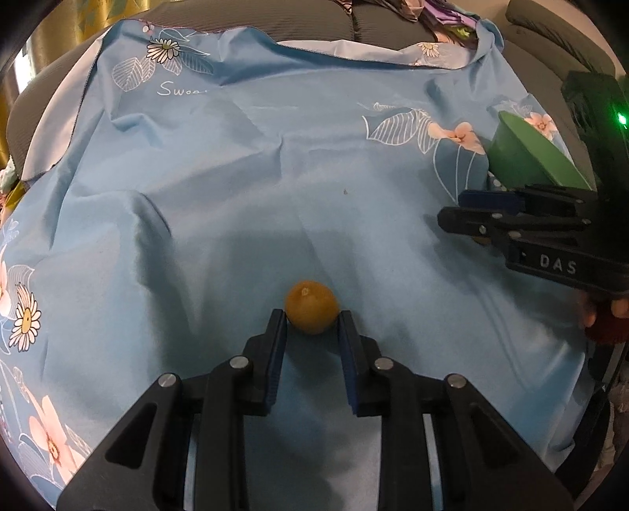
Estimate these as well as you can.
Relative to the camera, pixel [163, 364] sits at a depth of 8 cm.
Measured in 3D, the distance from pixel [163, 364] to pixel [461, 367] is 16 cm.
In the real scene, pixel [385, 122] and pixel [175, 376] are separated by 24 cm, point to point.
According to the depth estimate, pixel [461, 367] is 12 cm from the camera.
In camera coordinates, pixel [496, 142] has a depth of 18 cm.
